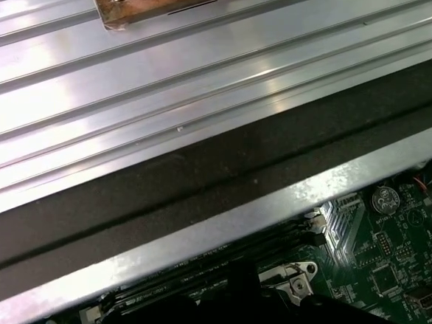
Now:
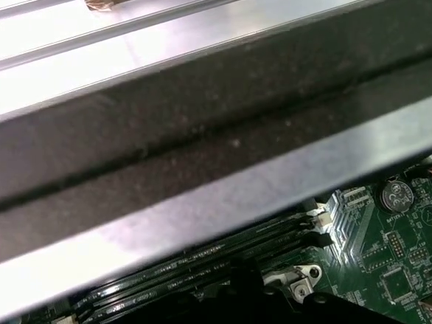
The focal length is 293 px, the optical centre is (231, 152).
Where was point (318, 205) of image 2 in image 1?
[315, 208]
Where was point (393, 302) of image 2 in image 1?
[381, 294]
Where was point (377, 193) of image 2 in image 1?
[367, 198]
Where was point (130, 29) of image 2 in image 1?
[143, 47]
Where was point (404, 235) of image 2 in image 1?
[391, 235]
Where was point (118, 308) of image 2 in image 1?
[137, 299]
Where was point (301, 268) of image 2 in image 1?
[299, 264]
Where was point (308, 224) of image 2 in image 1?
[305, 225]
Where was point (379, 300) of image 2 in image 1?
[368, 292]
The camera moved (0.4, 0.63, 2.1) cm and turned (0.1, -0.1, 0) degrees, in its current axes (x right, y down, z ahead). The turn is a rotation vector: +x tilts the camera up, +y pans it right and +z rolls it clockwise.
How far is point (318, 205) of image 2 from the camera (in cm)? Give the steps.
Match in image 1: (315, 208)
Lens distortion: small
With the camera's turn undone = (315, 208) rotated by (-0.1, 0.1, 0) degrees = (316, 209)
Disparity in y = 209 - 205 = 4 px, too small to triangulate
Depth by eye ≈ 17.0 cm
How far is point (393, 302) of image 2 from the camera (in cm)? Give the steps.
Match in image 1: (381, 294)
Lens distortion: small
With the camera's turn undone = (381, 294) rotated by (-0.1, 0.1, 0) degrees = (382, 295)
Disparity in x = 382 - 393 = -11 px
Pixels from centre = 382 - 231 = 151 px
Depth = (focal length × move right - pixels from centre × move ahead) / disparity = (293 × 0.4 - 151 × 2.1) / (-11) = (117.2 - 317.1) / (-11) = -199.9 / (-11) = 18.2 cm
